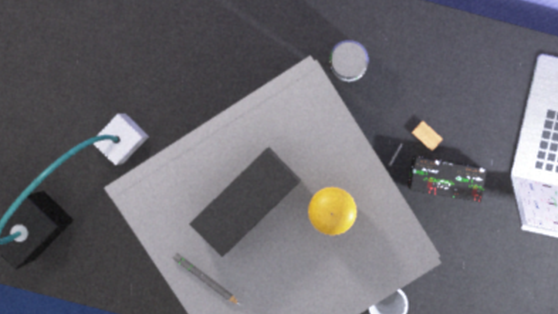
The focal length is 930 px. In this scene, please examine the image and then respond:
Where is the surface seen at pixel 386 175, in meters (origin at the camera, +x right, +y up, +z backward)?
(0.138, -0.024, -1.185)

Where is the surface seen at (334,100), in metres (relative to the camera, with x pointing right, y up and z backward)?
(0.071, 0.072, -1.185)

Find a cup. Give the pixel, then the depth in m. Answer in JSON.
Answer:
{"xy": [391, 309], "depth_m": 1.686}

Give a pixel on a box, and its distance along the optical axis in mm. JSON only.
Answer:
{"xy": [244, 202], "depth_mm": 1150}

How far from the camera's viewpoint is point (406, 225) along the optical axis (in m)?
1.186

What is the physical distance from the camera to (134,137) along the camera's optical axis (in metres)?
1.679

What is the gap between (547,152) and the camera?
1.673 metres

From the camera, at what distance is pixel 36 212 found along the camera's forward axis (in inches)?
65.13

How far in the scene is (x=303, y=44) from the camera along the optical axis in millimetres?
1707

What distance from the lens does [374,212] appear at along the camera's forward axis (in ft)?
3.900

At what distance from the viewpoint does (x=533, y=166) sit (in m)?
1.677

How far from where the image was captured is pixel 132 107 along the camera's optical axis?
1736mm

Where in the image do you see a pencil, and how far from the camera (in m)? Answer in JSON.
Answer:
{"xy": [205, 277], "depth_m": 1.199}

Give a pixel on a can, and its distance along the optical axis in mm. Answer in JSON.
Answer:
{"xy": [348, 60], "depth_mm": 1582}
